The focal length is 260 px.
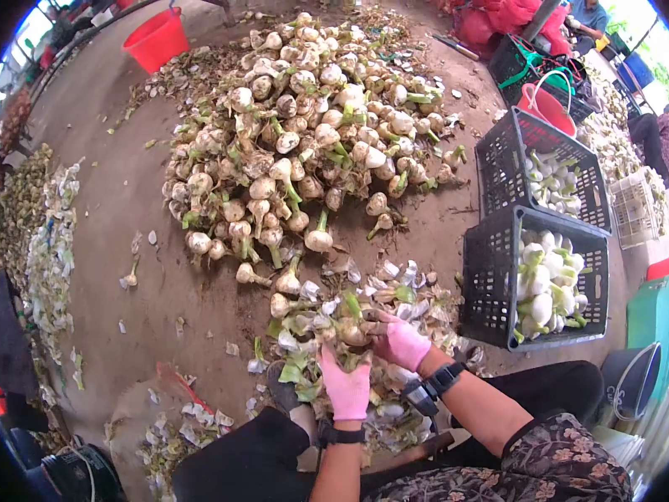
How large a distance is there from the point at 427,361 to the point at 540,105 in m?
0.849

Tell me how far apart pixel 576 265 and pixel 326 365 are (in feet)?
2.080

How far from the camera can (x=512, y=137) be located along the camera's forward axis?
0.480m

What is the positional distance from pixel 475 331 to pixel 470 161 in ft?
1.667

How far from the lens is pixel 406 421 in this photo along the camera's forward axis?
43.2 cm

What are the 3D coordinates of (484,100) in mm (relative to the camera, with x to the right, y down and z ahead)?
(576, -583, 738)

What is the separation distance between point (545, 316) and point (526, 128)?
52.4 centimetres

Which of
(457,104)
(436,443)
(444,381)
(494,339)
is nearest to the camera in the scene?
(444,381)

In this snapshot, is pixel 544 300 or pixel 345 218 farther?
pixel 345 218

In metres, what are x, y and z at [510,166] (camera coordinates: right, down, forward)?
(0.446, -0.214, 0.512)

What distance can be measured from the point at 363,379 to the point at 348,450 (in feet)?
0.383

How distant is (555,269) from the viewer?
425mm

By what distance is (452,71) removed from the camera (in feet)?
2.514

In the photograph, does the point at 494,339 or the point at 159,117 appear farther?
the point at 159,117

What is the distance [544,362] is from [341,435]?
2.398 ft

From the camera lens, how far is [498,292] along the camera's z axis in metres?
0.465

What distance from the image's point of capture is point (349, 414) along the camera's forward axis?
1.059 ft

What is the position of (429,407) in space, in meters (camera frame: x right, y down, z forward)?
(0.146, 0.247, 0.328)

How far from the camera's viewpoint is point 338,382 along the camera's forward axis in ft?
1.137

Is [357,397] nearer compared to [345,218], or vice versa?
[357,397]

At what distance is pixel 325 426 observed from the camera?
0.334m

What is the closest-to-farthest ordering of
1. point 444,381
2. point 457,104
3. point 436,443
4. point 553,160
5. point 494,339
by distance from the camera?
point 444,381
point 436,443
point 494,339
point 553,160
point 457,104

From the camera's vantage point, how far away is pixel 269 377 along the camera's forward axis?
57.4 centimetres
